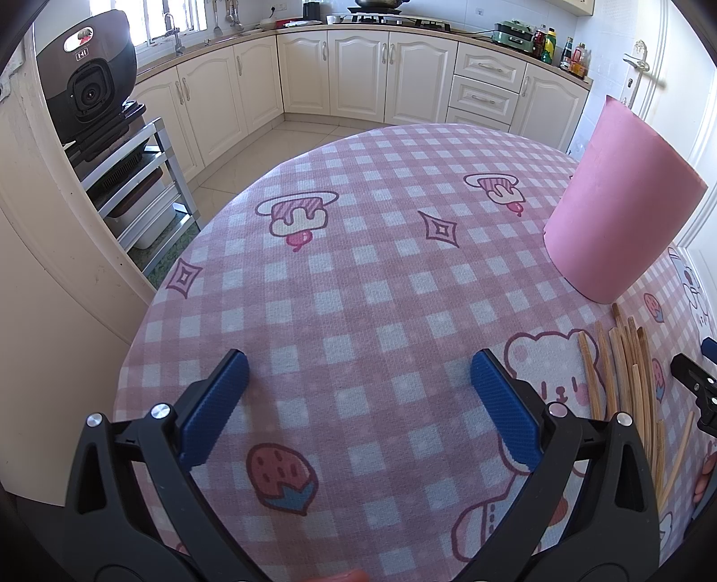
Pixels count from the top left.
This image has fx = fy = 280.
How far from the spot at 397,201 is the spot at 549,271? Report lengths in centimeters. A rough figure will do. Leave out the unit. 11
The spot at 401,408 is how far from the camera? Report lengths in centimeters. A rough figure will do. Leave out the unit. 10
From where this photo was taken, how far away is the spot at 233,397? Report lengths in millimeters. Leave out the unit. 89
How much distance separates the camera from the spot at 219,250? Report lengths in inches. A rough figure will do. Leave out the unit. 6
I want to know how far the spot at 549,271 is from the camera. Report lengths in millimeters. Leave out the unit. 142
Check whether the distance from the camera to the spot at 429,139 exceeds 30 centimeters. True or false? False.
